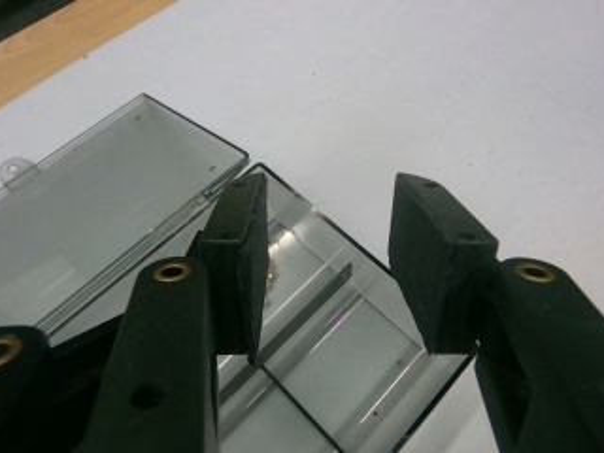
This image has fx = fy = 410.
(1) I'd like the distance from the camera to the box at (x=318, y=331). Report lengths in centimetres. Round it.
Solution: 20 cm
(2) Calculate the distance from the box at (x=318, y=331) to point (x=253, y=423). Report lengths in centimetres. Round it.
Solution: 5 cm
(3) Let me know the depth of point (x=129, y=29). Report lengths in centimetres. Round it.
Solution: 31 cm
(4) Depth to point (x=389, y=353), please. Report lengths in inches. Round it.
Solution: 8 in
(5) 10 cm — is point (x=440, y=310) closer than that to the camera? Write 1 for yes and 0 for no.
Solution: 1
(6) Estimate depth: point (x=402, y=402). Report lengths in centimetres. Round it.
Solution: 18 cm
